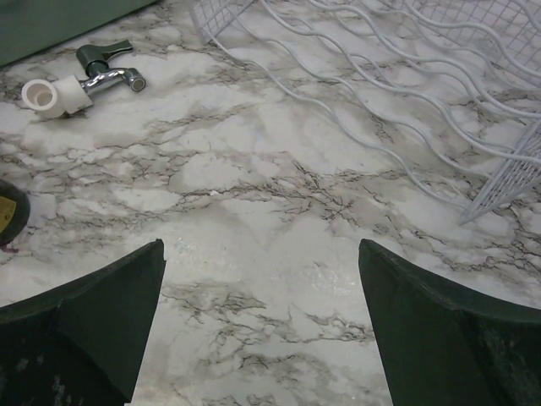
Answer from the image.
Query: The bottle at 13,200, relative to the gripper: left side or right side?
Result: Left.
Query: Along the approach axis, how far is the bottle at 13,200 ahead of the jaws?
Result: Around 145 mm.
